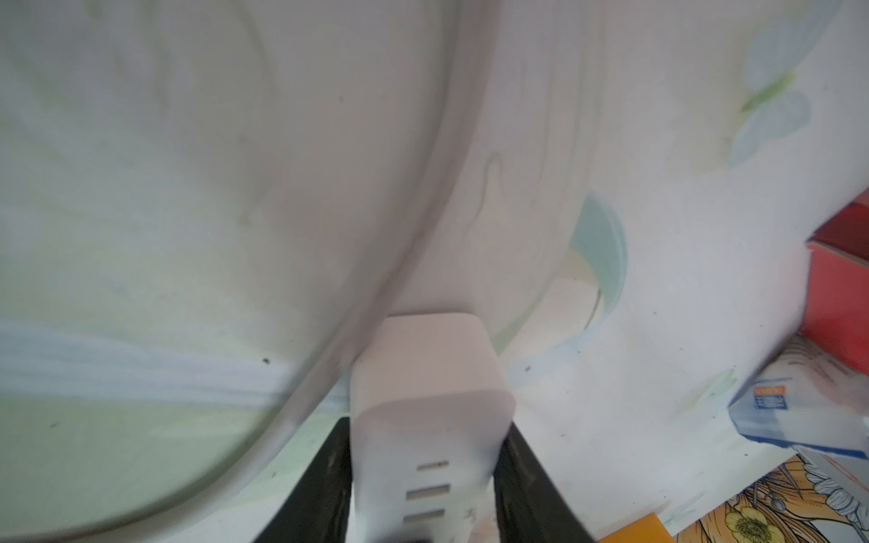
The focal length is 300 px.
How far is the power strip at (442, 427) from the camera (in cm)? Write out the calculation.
Actual size ≈ 4.0 cm
Opposite edges: (351, 427), (509, 427)
Apparent size = 509 - 351 = 158 px
Depth = focal length × actual size / apparent size = 300 × 4.0 / 158 = 7.6 cm
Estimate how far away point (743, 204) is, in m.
0.11
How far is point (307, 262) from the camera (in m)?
0.07
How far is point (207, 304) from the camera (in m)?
0.07
